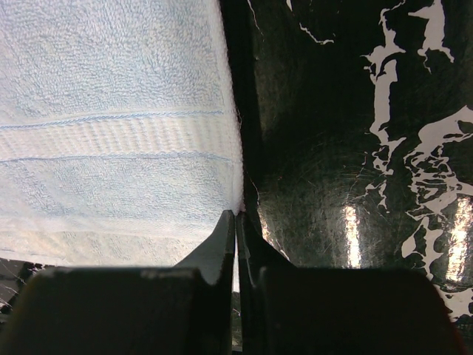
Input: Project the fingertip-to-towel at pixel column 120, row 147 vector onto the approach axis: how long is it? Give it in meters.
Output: 0.036 metres
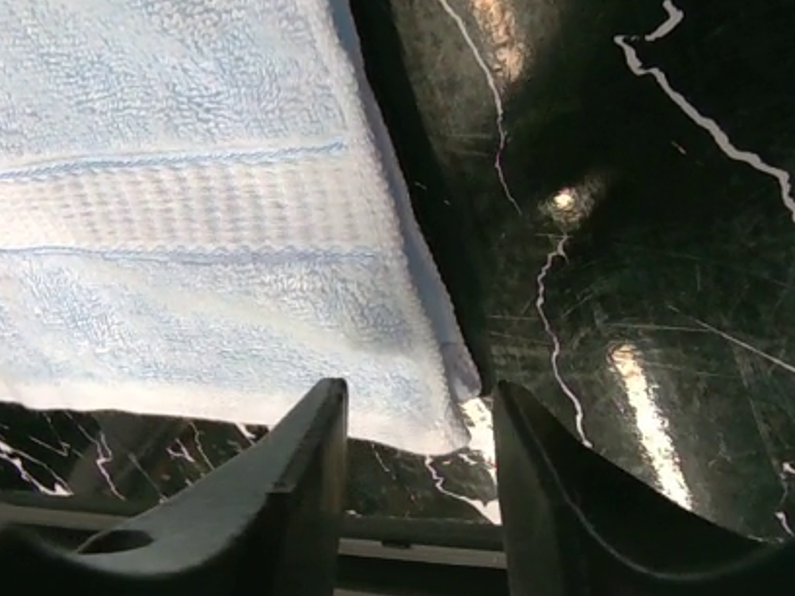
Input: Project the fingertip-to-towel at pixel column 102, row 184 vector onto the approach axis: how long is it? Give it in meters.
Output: 0.053 metres
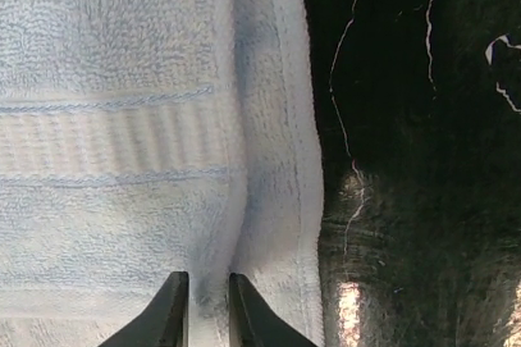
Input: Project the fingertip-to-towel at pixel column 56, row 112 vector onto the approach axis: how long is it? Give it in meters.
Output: 0.038 metres
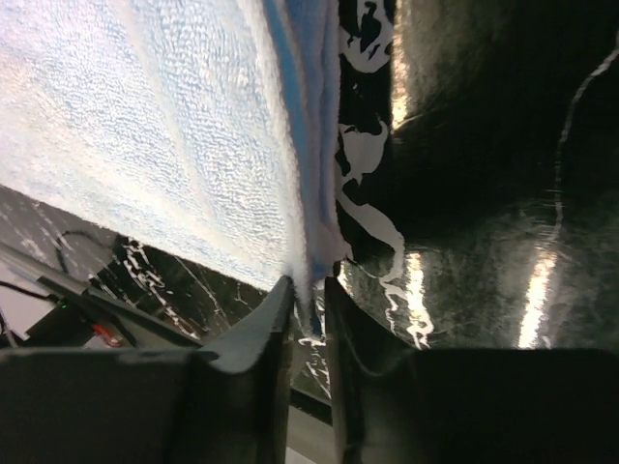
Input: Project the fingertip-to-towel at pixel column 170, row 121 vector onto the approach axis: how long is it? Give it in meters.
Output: 0.035 metres
